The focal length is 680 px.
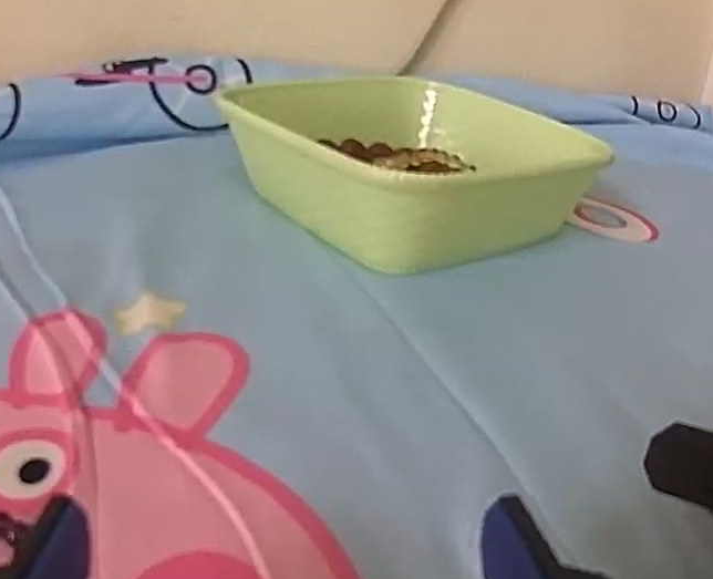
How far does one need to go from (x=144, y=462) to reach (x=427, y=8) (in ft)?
1.39

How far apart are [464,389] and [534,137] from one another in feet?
0.70

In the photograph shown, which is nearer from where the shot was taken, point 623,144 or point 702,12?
point 623,144

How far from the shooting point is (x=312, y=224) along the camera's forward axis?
1.074 ft

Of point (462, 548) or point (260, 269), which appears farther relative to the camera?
point (260, 269)

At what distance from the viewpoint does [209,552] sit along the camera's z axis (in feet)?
0.54

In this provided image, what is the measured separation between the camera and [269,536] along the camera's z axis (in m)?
0.17

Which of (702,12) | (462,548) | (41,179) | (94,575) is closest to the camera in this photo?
(94,575)

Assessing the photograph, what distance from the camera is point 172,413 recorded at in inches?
8.23

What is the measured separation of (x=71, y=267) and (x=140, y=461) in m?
0.12

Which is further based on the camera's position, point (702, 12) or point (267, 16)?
point (702, 12)

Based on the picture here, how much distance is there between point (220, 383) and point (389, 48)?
35.6 centimetres

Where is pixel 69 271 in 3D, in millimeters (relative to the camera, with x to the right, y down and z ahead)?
(-122, -9, 275)

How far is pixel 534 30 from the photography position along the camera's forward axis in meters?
0.54

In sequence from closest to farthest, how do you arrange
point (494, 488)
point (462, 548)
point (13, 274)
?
point (462, 548), point (494, 488), point (13, 274)

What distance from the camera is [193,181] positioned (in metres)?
0.37

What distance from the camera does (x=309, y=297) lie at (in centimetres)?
28.0

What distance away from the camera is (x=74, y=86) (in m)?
0.38

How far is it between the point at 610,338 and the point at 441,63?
0.32 metres

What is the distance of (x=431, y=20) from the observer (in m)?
0.50

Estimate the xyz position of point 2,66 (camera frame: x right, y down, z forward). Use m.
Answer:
(-0.225, -0.151, 0.387)

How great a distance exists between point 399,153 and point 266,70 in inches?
4.42

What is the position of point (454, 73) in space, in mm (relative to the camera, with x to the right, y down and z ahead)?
(82, -175, 534)
